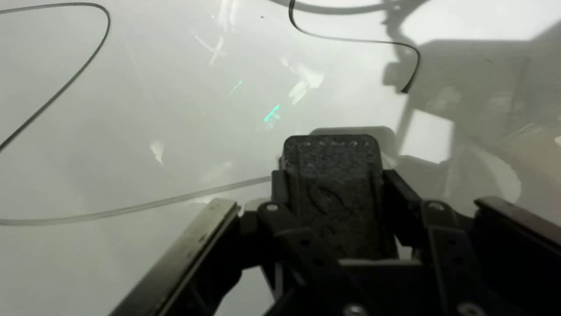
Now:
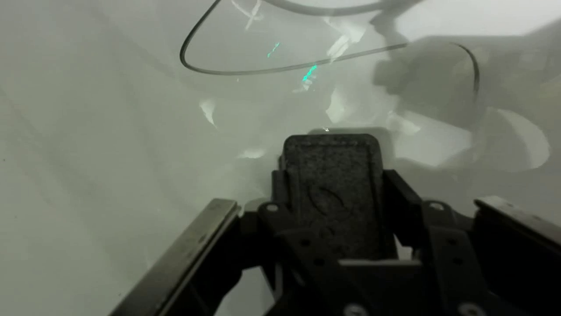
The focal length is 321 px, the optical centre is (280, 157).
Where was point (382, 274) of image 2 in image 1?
on the gripper
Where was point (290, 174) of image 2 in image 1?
on the gripper
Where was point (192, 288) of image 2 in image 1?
on the gripper
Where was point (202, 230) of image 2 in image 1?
on the gripper
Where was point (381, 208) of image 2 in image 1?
on the gripper
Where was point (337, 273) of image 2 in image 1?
on the gripper
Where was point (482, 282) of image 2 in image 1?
on the gripper
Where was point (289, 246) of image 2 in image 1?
on the gripper
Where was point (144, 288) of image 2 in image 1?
on the gripper
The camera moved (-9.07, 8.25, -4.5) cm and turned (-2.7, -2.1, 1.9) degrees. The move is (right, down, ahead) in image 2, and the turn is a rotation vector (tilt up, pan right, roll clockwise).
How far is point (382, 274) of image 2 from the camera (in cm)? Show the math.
In image 1: it moves with the camera, so can't triangulate
Depth by eye ≈ 9.2 cm
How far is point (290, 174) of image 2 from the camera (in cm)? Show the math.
In image 1: it moves with the camera, so can't triangulate
Depth by eye ≈ 15.9 cm
